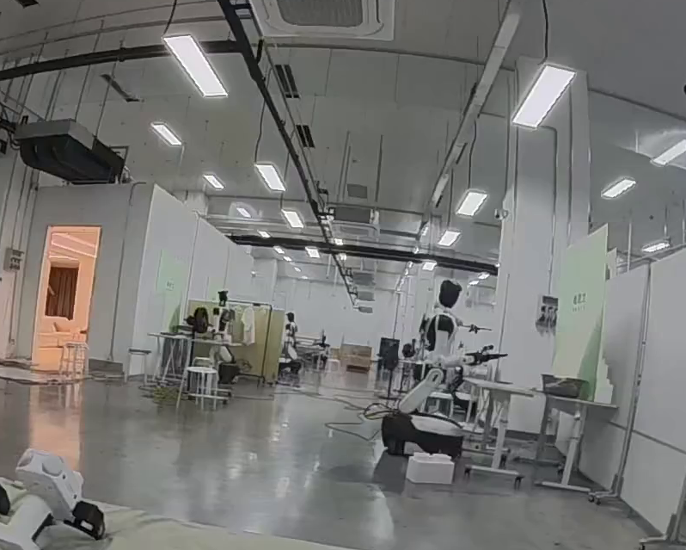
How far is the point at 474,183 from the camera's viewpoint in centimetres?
735.9

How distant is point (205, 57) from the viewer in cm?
444.1

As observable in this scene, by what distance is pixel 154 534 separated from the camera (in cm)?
78.7

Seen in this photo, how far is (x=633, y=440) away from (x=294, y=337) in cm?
504.9

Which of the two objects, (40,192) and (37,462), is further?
(40,192)

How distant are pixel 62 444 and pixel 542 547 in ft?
10.65

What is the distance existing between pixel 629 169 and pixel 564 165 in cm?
129.0

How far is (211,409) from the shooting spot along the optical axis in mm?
5043

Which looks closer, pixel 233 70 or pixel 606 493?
pixel 606 493

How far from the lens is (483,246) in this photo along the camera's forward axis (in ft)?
24.83

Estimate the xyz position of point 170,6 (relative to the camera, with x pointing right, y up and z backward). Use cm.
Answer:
(-174.2, 299.6, -466.9)

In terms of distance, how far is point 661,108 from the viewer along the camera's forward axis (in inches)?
230.38

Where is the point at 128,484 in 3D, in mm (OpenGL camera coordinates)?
(-1260, -1181, -2474)

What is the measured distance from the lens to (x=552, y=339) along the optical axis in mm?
5618

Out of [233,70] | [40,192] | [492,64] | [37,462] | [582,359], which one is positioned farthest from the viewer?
[40,192]

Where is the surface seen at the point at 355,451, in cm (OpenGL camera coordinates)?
(12.0, -150.8, -401.0)

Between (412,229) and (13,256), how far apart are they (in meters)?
6.42

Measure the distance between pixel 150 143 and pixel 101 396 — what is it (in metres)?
4.36

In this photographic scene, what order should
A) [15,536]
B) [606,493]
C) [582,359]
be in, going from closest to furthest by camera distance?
[15,536]
[606,493]
[582,359]

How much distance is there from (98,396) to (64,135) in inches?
140.49

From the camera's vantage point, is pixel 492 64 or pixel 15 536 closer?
pixel 15 536

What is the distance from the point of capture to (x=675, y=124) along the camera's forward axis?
5.96 meters

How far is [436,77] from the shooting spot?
6.55 metres
